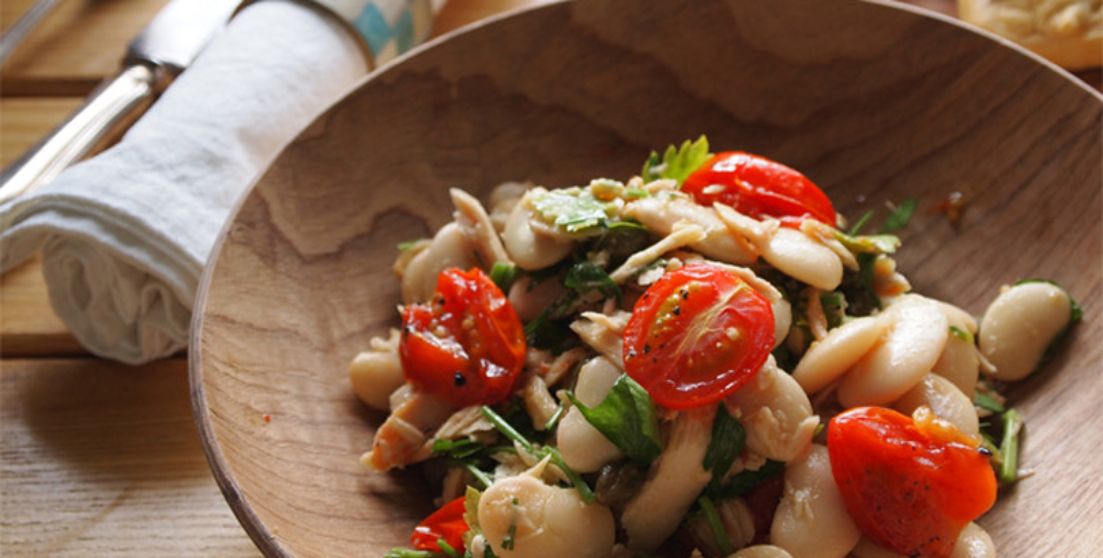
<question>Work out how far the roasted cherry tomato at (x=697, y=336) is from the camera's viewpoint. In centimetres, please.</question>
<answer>25.5 cm</answer>
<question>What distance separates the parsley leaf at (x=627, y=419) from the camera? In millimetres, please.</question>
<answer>256 mm</answer>
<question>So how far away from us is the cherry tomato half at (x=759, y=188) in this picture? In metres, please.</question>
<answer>0.296 m</answer>
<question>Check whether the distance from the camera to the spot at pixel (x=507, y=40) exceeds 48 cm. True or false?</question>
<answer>false</answer>
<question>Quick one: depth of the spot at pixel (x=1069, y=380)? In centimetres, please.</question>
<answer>28.2 cm</answer>
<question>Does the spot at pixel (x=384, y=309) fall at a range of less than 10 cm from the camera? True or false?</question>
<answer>false</answer>
